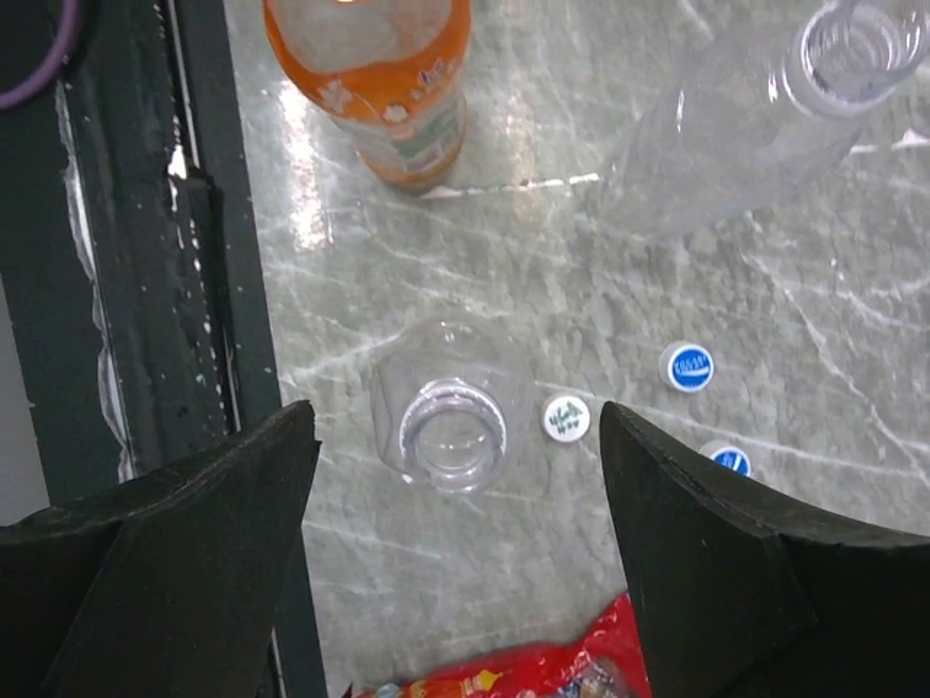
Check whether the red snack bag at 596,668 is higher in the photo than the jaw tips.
no
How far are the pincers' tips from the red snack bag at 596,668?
about 0.288 meters
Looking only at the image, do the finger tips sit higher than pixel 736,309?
no
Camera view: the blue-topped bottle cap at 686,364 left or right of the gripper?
right
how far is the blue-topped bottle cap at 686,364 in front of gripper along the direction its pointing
about 0.136 meters
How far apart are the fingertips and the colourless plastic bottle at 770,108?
about 0.136 meters
